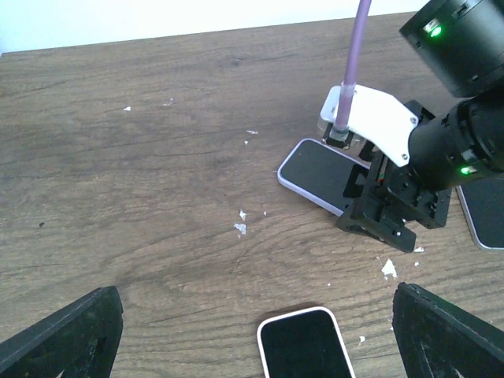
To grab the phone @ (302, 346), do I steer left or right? Should be right.
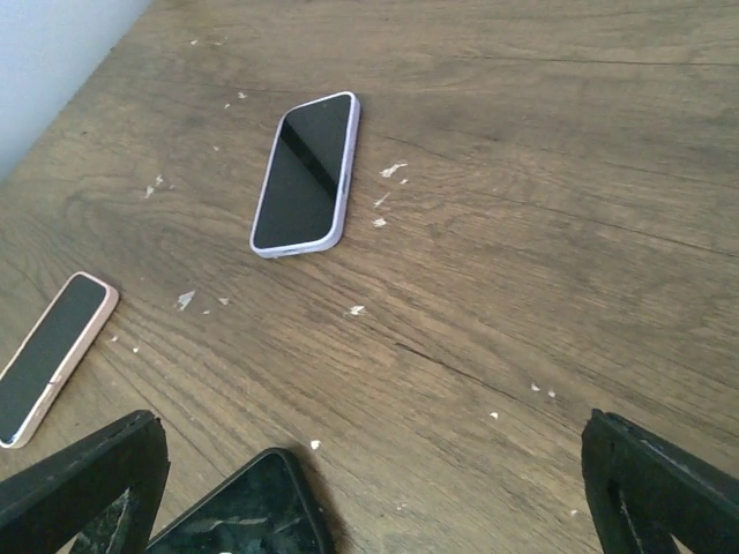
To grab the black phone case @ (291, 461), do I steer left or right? Should be left.
